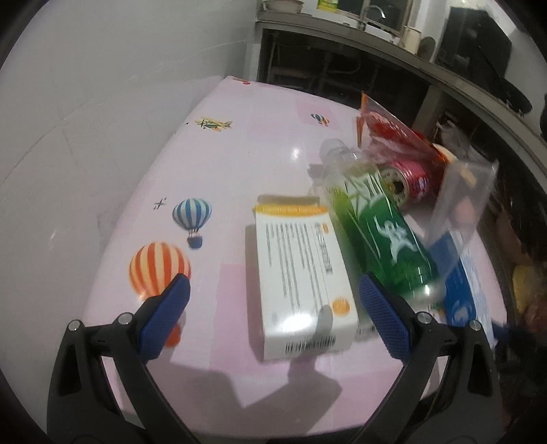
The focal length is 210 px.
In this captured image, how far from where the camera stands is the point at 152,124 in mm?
246

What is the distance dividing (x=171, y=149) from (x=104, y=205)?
0.145m

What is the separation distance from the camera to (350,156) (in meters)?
0.210

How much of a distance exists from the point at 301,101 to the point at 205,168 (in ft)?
1.163

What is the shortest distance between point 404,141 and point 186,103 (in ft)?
1.284

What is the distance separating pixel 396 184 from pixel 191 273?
254mm

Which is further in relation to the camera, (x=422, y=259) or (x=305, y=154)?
(x=305, y=154)

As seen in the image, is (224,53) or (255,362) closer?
(255,362)

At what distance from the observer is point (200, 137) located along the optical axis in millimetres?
306

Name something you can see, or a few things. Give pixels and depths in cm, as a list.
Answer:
- red wrapper [386, 126]: 24.3 cm
- green plastic bottle [376, 236]: 15.8 cm
- red can [407, 181]: 21.5 cm
- white-and-orange carton [301, 283]: 15.0 cm
- pink table [239, 164]: 27.5 cm

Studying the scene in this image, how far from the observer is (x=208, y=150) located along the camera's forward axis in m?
0.288

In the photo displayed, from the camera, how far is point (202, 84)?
40.6 cm

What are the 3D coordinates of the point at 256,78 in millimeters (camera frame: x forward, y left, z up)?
(1027, 108, 813)

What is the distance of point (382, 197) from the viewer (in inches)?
6.89

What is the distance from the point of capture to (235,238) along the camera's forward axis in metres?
0.203

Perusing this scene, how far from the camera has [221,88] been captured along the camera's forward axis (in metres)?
0.474

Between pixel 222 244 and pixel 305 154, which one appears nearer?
pixel 222 244

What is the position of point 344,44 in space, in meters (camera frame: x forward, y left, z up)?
(0.830, -0.394, 0.970)
